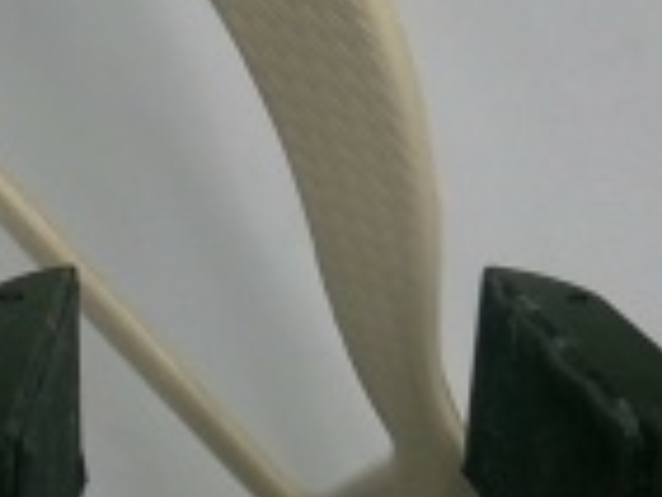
range to the spot at pixel (x=237, y=321) ... 0.23 meters
the spot at pixel (x=100, y=255) depth ... 0.22 meters
distance camera to the spot at pixel (x=35, y=152) ... 0.22 meters
the spot at pixel (x=302, y=452)-to-spot at pixel (x=514, y=30) depth gap ... 0.08 meters
nearest to cam (the spot at pixel (x=326, y=316)|the spot at pixel (x=593, y=35)) ... The spot at pixel (x=326, y=316)
3D distance between the spot at pixel (x=237, y=321) and the spot at pixel (x=326, y=316) ... 0.02 meters
